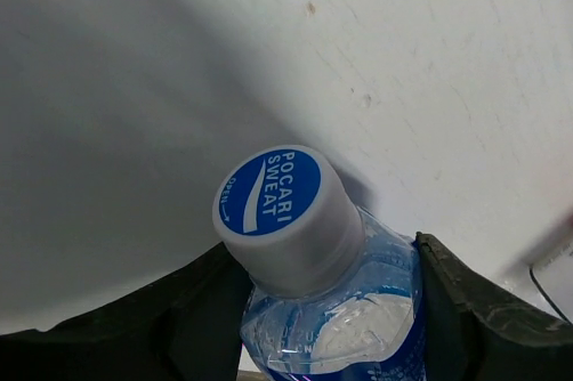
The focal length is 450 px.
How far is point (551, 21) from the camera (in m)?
0.141
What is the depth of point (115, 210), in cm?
12.2
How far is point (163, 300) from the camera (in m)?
0.087
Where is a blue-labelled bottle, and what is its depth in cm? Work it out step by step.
Pixel: (333, 319)
Endpoints: (241, 332), (421, 288)
Apparent span = √((421 − 241)² + (332 − 288)²) = 185 px
Real span ≈ 5.1 cm
Depth = focal length × real span / apparent span = 450 × 5.1 / 185 = 12.4 cm
